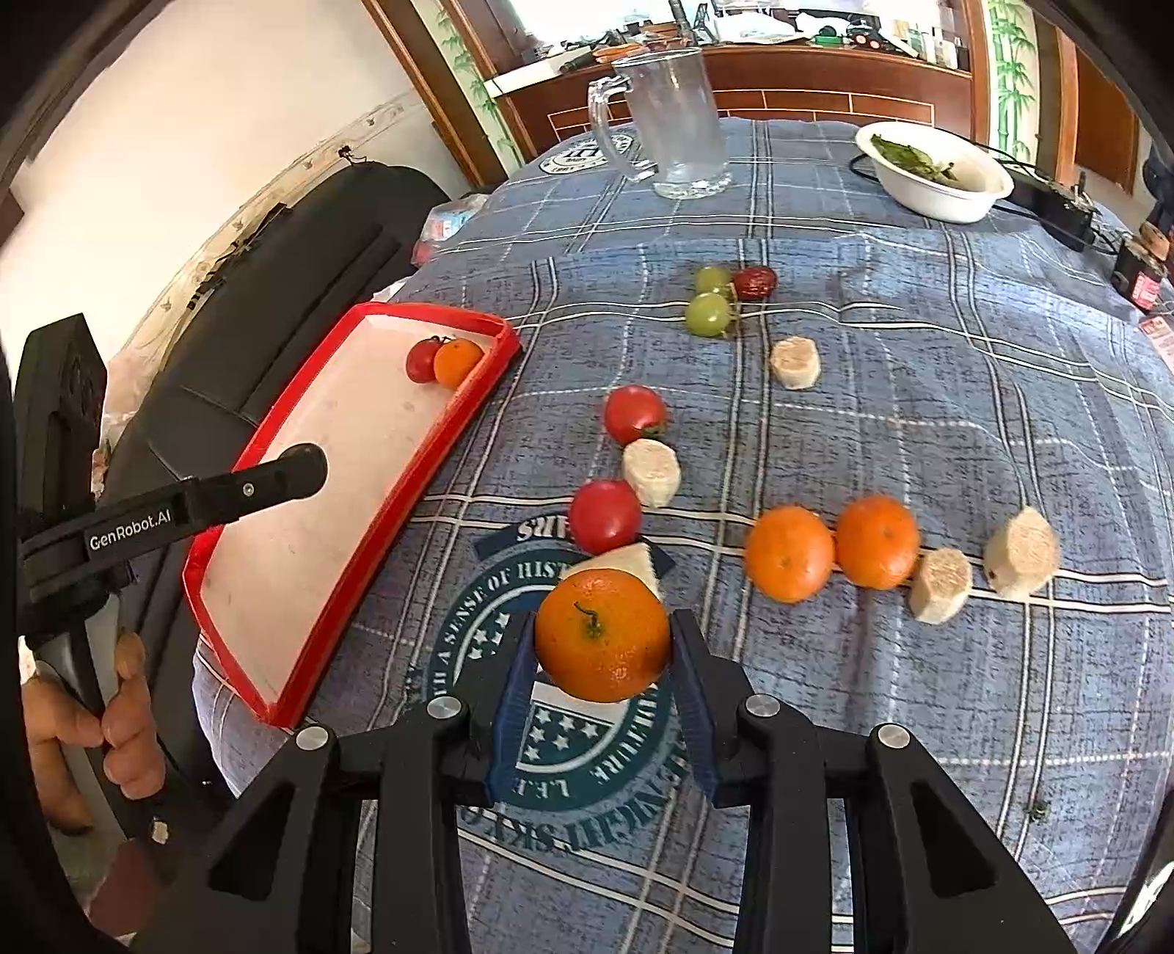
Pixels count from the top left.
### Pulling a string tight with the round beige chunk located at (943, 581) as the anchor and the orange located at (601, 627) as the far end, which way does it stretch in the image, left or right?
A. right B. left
B

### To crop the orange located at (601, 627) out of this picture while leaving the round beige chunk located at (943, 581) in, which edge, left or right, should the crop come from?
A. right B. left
B

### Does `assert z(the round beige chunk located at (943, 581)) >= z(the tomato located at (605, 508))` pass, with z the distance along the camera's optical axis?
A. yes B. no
B

